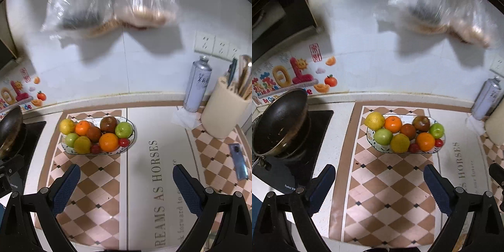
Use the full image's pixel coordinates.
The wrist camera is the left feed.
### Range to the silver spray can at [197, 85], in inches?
14.7

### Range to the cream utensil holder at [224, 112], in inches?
11.8

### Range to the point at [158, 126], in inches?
17.4

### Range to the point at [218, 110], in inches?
12.6

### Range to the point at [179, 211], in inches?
9.7

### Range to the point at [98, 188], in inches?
12.5

